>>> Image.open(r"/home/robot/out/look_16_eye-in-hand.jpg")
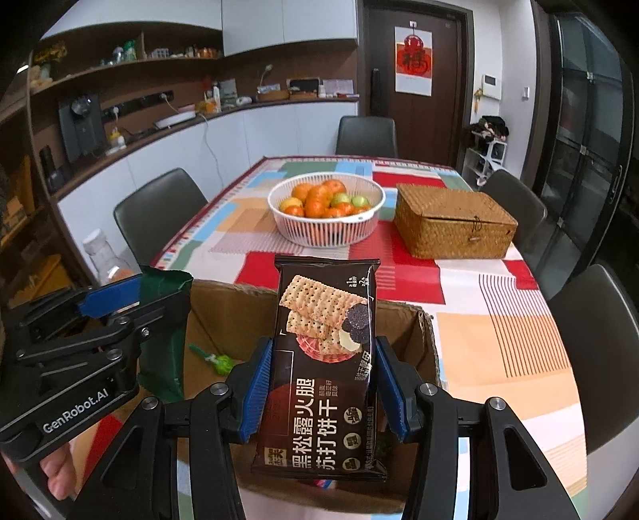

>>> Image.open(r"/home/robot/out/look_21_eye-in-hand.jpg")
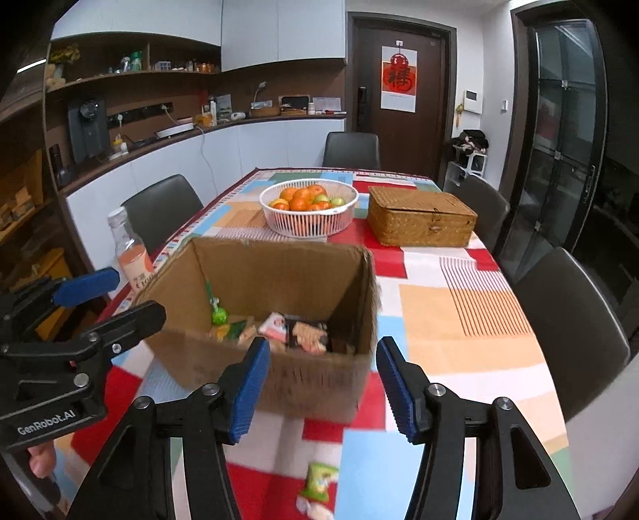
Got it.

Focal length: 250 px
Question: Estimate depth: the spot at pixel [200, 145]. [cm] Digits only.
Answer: 129.7

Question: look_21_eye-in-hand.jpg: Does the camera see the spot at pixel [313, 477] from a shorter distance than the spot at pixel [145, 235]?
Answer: Yes

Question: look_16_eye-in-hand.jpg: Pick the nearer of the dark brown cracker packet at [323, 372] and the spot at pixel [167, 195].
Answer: dark brown cracker packet at [323, 372]

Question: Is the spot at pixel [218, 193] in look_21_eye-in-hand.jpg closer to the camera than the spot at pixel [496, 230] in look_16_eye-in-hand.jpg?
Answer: No

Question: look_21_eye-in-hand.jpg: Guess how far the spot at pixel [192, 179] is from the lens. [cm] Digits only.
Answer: 129.0

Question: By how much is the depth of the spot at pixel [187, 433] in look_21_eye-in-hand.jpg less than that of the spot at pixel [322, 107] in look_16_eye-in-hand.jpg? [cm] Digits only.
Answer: 143.9

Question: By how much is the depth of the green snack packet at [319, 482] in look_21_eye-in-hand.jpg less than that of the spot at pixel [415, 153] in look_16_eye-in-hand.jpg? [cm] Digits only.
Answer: 183.2

